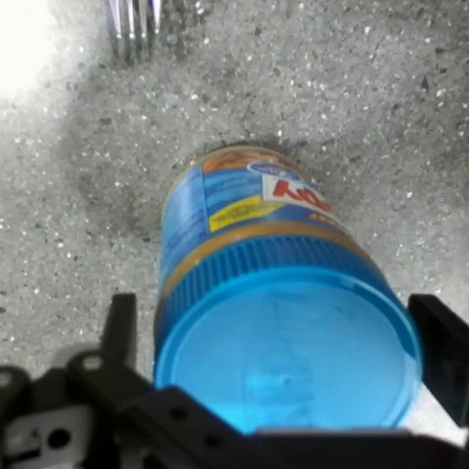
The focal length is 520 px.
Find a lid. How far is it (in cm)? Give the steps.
Pixel: (288, 351)
Opposite edges: (159, 353), (418, 343)
Span in pixels = √((418 − 159)² + (353 − 343)²) = 259 px
Real span ≈ 6.8 cm
Distance = focal length × real span ÷ span in pixels = 520 × 6.8 ÷ 259 = 13.7 cm
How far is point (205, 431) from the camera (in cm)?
8.7
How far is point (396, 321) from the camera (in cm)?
13.5
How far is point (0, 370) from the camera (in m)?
0.109
